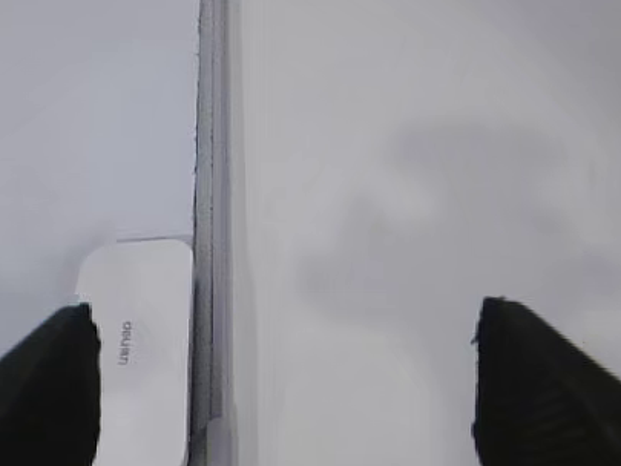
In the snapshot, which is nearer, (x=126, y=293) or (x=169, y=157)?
(x=126, y=293)

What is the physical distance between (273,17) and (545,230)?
0.25m

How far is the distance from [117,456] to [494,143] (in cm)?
29.2

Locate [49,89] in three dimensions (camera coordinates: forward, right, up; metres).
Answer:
(0.512, -0.180, 0.099)

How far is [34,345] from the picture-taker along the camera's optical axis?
0.332 ft

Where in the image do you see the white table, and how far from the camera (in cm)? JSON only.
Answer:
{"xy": [457, 83], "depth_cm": 50.9}

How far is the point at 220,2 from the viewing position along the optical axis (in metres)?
0.55

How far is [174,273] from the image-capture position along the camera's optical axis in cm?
39.7

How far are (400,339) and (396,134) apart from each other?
0.14 metres

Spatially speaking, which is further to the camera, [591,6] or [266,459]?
[591,6]

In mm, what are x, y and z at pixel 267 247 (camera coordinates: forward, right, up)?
(442, -25, -9)

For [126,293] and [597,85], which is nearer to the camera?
[126,293]

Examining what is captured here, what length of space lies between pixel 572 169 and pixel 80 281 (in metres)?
0.30

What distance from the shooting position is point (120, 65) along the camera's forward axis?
52.2 centimetres

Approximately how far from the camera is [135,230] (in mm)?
446

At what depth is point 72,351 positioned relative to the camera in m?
0.11

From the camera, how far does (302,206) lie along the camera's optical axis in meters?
0.46

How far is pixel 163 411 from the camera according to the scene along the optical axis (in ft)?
1.15
